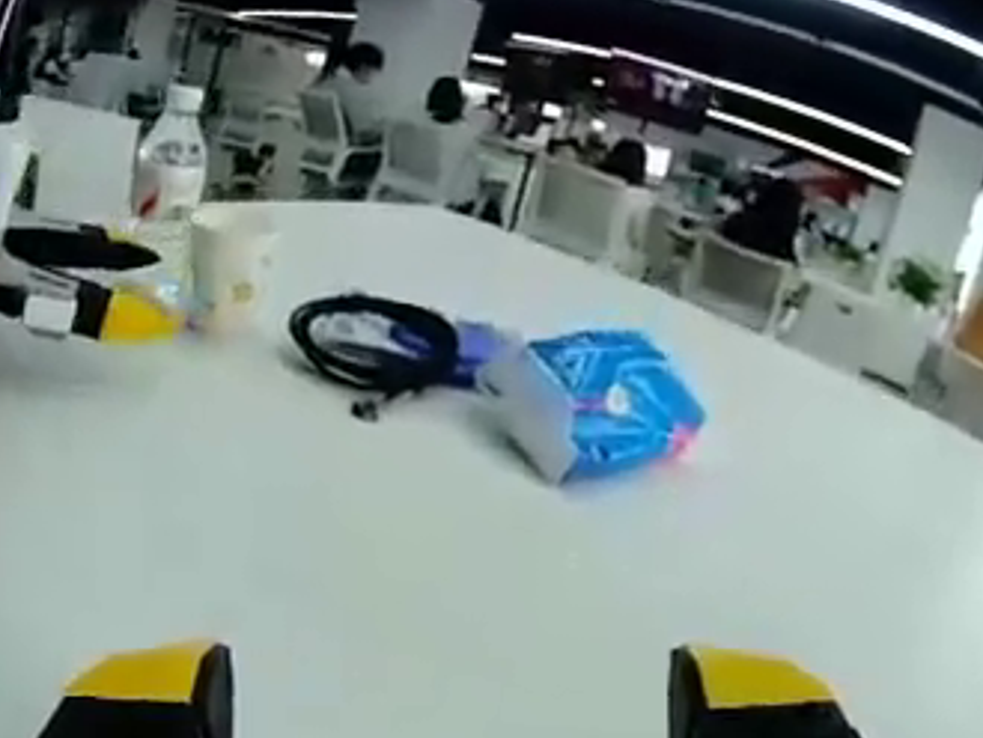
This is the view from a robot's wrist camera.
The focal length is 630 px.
A curtain is raised over the photo from its bottom edge. Which of the white paper cup or the blue tissue pack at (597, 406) gets covered first?
A) the blue tissue pack
B) the white paper cup
A)

Pushing the white paper cup rightward: does that bring it nearer the image centre?
A) yes
B) no
A)

To carry something from the white paper cup over to the blue tissue pack, which direction in the camera image does the arm travel, left or right?
A) left
B) right
B)

After a quarter turn clockwise of the image, which of the white paper cup or the blue tissue pack lies closer to the right edge?
A) the white paper cup
B) the blue tissue pack
A)

